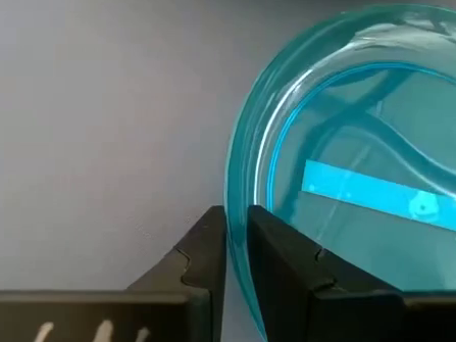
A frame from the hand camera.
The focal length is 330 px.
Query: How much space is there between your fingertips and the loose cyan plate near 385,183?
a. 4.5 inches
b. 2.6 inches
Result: b
